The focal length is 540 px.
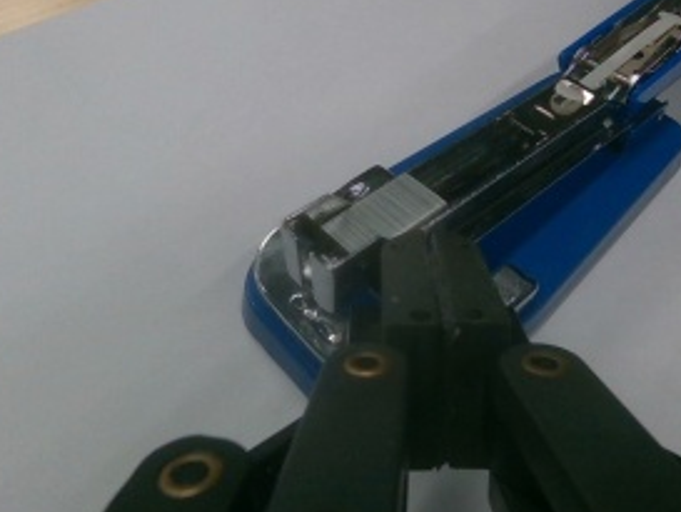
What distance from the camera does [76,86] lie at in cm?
19.5

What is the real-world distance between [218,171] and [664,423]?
0.134m

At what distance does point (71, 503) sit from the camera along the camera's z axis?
0.110m

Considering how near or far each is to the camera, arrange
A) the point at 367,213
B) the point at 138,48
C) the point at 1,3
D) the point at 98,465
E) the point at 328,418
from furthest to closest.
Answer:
the point at 1,3
the point at 138,48
the point at 98,465
the point at 367,213
the point at 328,418

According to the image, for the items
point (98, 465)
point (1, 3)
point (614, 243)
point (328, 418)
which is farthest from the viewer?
point (1, 3)

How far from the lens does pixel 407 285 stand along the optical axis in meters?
0.082

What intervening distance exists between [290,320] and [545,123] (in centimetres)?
7.6

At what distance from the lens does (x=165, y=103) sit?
7.37 inches

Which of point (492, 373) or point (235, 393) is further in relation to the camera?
point (235, 393)

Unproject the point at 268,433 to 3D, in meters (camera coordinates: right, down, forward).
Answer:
(-0.015, 0.037, 0.116)

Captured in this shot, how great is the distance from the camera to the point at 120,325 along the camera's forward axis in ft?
0.441

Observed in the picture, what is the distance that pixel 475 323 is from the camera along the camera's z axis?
7.3 cm

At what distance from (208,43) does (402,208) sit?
0.496 feet

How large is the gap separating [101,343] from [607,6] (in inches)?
8.94

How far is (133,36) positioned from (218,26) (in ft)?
0.107

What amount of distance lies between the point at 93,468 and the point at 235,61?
0.477 feet

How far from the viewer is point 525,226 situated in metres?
0.127

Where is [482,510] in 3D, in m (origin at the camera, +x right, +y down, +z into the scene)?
(0.028, 0.050, 0.105)

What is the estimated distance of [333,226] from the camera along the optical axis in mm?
94

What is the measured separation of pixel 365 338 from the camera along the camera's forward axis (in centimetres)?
8.6

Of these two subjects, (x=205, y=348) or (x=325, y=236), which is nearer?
(x=325, y=236)

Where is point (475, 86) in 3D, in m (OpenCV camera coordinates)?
(0.048, -0.060, 0.187)

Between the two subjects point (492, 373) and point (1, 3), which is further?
point (1, 3)
